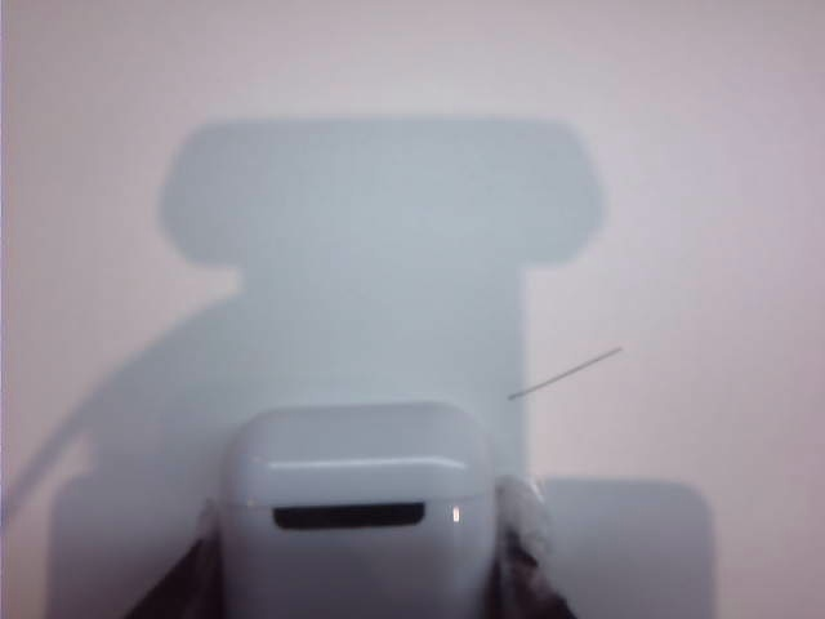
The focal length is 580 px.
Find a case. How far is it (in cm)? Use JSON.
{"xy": [355, 510], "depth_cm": 8.4}
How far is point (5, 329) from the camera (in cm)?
11.1
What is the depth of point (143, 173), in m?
0.114
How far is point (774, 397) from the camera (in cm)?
10.7
